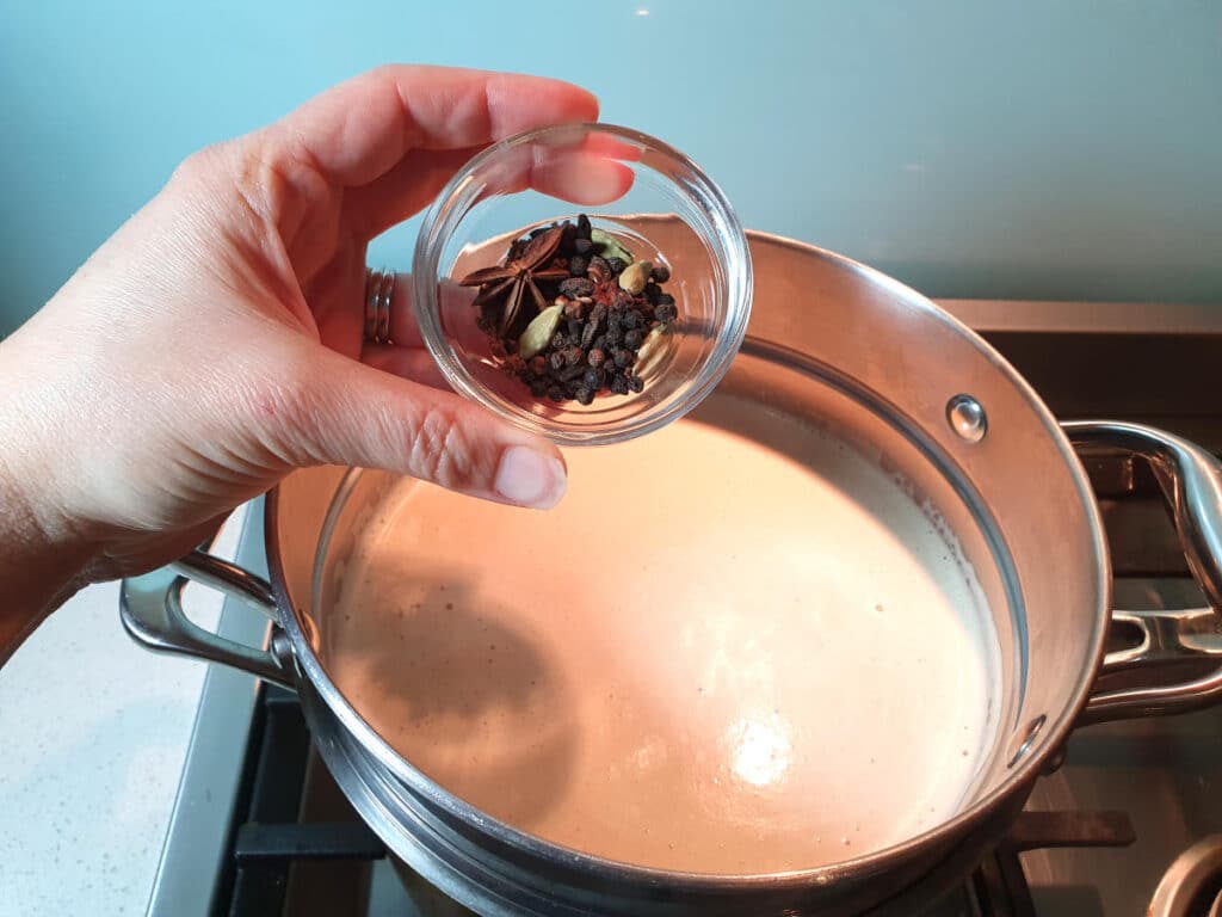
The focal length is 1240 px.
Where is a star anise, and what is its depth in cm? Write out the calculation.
Position in the image: (518, 278)
Edges: (485, 309), (563, 233)
Size in the image = √((563 - 485)² + (309 - 233)²) = 109 px
Physical size ≈ 2.4 cm
Depth = focal length × physical size / size in the image = 1240 × 2.4 / 109 = 27.3 cm
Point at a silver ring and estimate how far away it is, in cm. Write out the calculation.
Position in the image: (377, 305)
Edges: (377, 343), (378, 270)
Size in the image = √((378 - 377)² + (343 - 270)²) = 73 px
Physical size ≈ 1.8 cm
Depth = focal length × physical size / size in the image = 1240 × 1.8 / 73 = 30.6 cm
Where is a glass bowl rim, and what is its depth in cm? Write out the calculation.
Position in the image: (547, 426)
Edges: (412, 272), (750, 305)
Size in the image = √((750 - 412)² + (305 - 272)²) = 340 px
Physical size ≈ 7.1 cm
Depth = focal length × physical size / size in the image = 1240 × 7.1 / 340 = 25.9 cm
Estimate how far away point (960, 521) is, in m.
0.33
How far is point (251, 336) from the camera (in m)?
0.22
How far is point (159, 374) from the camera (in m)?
0.22
